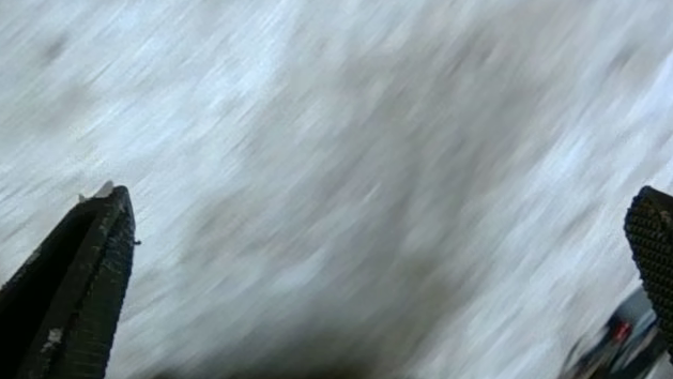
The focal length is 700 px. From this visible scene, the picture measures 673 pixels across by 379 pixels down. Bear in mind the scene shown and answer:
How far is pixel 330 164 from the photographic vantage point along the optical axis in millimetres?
435

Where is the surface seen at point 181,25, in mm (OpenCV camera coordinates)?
(-66, -70, 304)

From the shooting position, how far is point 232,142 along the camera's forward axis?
0.367 metres

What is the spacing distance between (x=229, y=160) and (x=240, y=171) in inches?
0.57

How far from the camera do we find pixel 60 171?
0.988ft

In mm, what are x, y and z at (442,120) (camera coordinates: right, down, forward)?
(73, -48, 493)

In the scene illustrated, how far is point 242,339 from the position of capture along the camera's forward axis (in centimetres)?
48.5

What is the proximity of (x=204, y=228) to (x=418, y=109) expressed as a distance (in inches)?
6.45

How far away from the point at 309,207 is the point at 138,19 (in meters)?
0.189

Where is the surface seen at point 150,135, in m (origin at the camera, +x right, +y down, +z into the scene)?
(-0.087, -0.025, 0.326)

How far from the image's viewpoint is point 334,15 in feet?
1.189

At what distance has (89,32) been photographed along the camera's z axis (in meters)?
0.275

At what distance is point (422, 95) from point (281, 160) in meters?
0.110

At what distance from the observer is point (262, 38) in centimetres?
34.1

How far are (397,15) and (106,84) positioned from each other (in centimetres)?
17.0

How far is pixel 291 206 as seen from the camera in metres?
0.432

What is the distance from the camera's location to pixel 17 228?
0.302 metres
